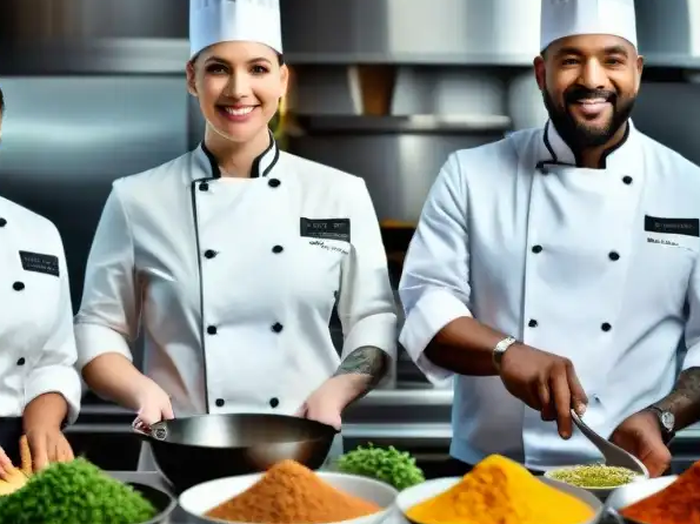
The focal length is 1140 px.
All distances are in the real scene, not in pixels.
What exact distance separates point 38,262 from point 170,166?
0.38 metres

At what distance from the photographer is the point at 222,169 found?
2.51 meters

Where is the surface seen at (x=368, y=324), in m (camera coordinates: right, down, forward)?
(0.04, 0.13, 2.35)

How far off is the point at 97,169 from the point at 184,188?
1.79 meters

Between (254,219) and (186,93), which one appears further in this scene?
(186,93)

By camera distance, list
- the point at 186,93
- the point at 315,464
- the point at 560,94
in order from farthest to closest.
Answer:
the point at 186,93
the point at 560,94
the point at 315,464

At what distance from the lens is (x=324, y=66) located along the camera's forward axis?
4.17m

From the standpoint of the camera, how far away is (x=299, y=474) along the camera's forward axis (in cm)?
145

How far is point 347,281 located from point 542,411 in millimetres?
656

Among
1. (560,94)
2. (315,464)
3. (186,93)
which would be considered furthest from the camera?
(186,93)

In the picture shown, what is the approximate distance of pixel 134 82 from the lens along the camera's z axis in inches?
164

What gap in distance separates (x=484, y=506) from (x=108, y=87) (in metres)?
3.08

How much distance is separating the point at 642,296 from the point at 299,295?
0.73 meters

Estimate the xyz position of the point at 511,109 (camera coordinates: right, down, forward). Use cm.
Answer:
(61, -57, 424)

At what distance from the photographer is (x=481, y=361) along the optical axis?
2.19m

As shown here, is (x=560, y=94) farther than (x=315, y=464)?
Yes

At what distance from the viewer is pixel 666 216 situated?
2.40m

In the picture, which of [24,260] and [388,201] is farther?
[388,201]

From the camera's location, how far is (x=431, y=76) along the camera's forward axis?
423cm

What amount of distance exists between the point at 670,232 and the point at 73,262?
2542mm

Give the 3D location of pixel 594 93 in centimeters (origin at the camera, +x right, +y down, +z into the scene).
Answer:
(49, -34, 224)

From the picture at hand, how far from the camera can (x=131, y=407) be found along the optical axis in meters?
2.19

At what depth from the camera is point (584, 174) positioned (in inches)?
95.1
